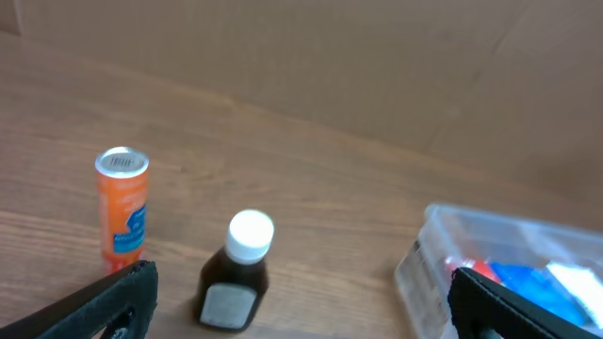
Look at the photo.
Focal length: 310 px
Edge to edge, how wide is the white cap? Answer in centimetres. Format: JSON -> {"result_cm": 2.8}
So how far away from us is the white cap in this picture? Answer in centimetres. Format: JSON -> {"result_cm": 20.5}
